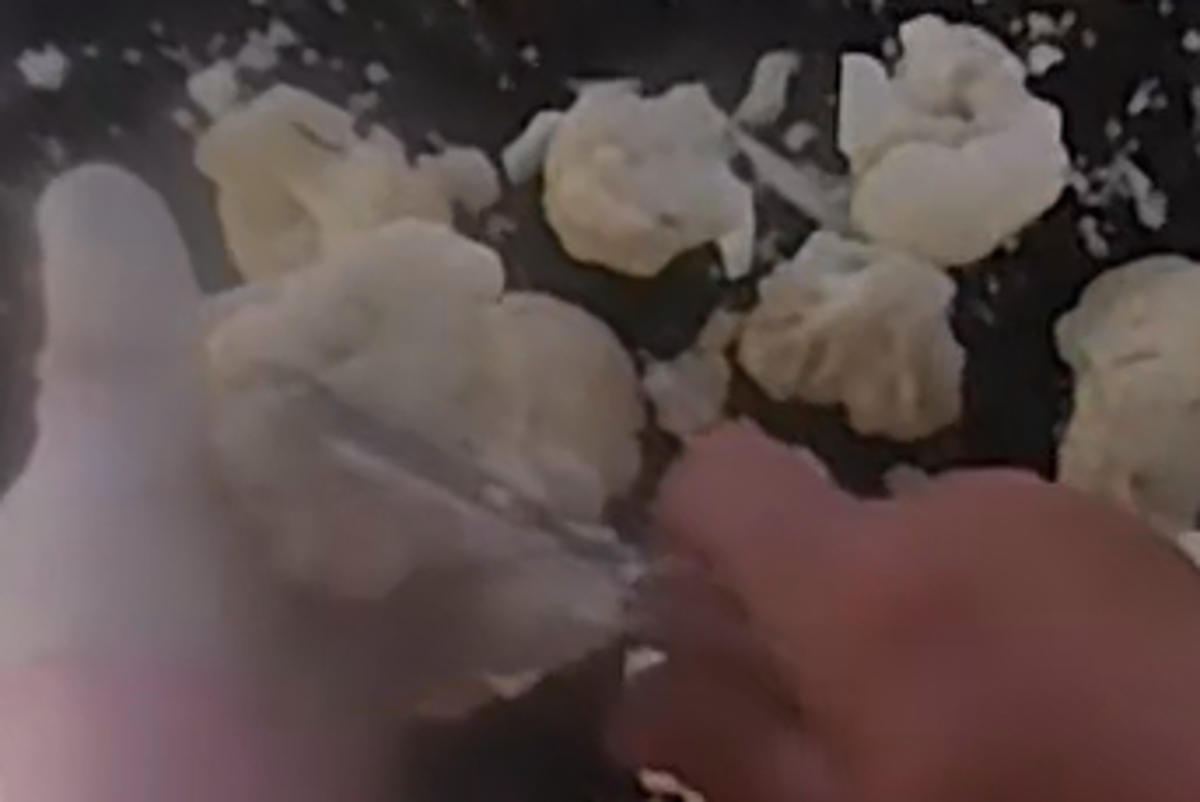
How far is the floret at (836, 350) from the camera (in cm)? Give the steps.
Edges: (744, 316), (962, 402)
Physical span ≈ 4.6 cm
Apparent span = √((962 − 744)² + (402 − 316)²) = 234 px
Focal length ≈ 2110 px
Distance from the camera = focal length × physical span ÷ apparent span = 2110 × 4.6 ÷ 234 = 41.5 cm
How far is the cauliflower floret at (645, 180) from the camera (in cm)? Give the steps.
Edges: (540, 194), (753, 196)
Physical span ≈ 4.3 cm
Apparent span = √((753 − 540)² + (196 − 194)²) = 213 px
Distance from the camera = focal length × physical span ÷ apparent span = 2110 × 4.3 ÷ 213 = 42.6 cm
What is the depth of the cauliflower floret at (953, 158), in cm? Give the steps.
Edges: (943, 19), (945, 271)
Physical span ≈ 4.9 cm
Apparent span = √((945 − 943)² + (271 − 19)²) = 252 px
Distance from the camera = focal length × physical span ÷ apparent span = 2110 × 4.9 ÷ 252 = 41.0 cm
